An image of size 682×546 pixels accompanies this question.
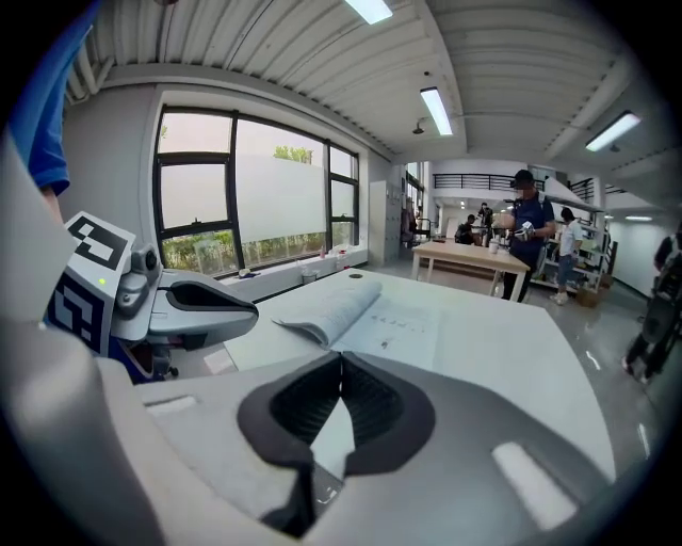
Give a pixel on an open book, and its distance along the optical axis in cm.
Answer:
[367,315], 37.7 cm

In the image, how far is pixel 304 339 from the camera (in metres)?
0.303

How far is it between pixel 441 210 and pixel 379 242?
134.16 inches

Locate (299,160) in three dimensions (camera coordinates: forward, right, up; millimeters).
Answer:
(2295, -671, 1892)

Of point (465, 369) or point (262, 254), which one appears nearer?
point (465, 369)

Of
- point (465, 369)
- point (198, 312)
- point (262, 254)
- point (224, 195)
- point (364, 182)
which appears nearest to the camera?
point (198, 312)

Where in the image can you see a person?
(525, 230)

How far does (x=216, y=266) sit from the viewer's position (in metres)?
1.811

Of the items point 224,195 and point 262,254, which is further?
point 262,254

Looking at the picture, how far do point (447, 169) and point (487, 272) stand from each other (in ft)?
12.778

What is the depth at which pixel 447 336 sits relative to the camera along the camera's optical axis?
11.53 inches

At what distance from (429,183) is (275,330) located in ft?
20.127

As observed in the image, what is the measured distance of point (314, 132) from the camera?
2.209 metres

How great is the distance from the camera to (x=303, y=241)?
2.778 metres

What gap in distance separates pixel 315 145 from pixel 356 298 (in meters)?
3.162

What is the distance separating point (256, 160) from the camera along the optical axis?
180.9 cm

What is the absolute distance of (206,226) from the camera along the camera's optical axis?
1584 mm

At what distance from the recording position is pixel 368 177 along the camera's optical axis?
10.489ft

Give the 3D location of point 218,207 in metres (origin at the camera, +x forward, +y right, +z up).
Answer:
(1.656, -1.522, 0.851)
